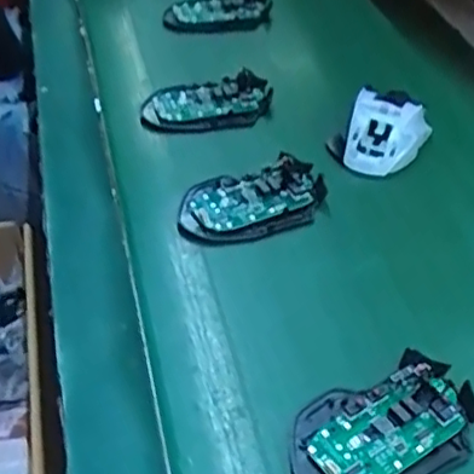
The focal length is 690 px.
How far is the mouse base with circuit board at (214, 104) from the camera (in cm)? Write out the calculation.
Opposite edges: (141, 123), (273, 90)
True size ~ 12.1 cm
Apparent size = sqrt((273 - 141)**2 + (123 - 90)**2) = 136 px
Depth = focal length * true size / apparent size = 690 * 12.1 / 136 = 61.4 cm
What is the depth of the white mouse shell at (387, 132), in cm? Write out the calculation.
Opposite edges: (387, 93), (368, 176)
True size ~ 7.0 cm
Apparent size = sqrt((387 - 368)**2 + (176 - 93)**2) = 85 px
Depth = focal length * true size / apparent size = 690 * 7.0 / 85 = 56.8 cm
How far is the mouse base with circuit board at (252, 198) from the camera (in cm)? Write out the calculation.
Opposite edges: (177, 227), (323, 178)
True size ~ 11.6 cm
Apparent size = sqrt((323 - 177)**2 + (227 - 178)**2) = 154 px
Depth = focal length * true size / apparent size = 690 * 11.6 / 154 = 52.0 cm
